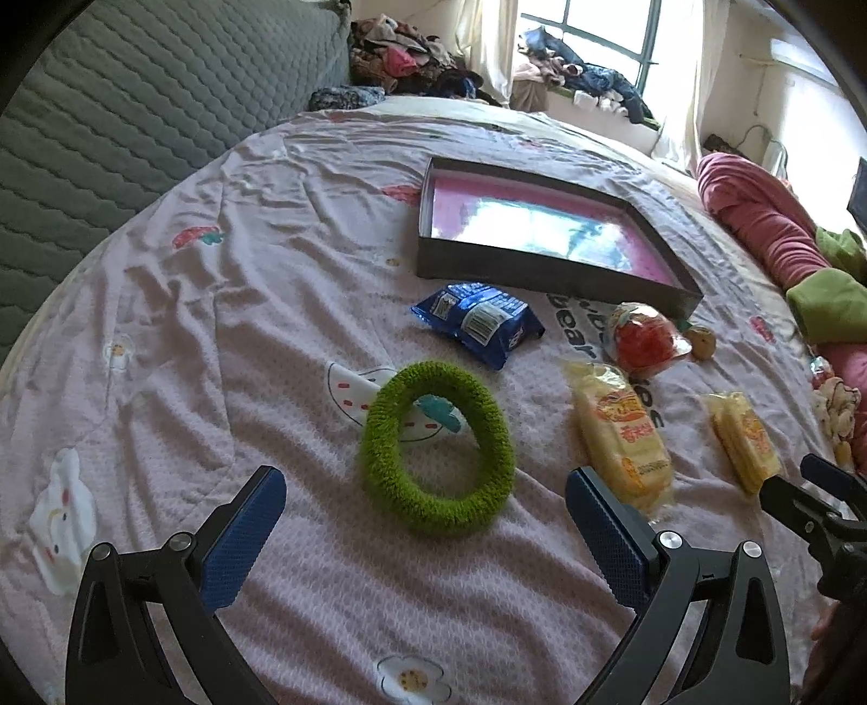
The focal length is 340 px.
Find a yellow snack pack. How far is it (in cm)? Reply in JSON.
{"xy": [627, 451], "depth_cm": 14.2}
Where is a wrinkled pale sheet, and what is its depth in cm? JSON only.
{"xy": [230, 329], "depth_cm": 19.5}
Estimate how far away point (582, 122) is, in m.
1.949
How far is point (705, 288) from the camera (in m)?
0.327
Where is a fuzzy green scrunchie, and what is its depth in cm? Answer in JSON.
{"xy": [432, 515], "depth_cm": 12.9}
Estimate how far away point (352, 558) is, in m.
0.126
